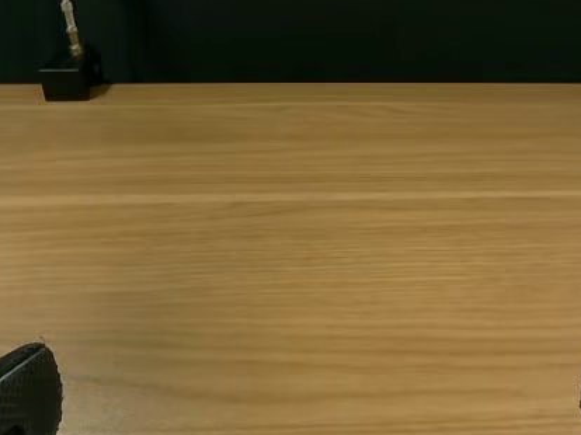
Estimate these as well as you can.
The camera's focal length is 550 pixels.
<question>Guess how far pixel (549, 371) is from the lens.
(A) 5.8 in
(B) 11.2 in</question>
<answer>B</answer>
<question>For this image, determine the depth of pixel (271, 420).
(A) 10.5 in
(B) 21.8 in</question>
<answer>A</answer>
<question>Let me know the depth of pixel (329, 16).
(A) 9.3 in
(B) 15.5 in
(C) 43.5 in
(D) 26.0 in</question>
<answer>D</answer>
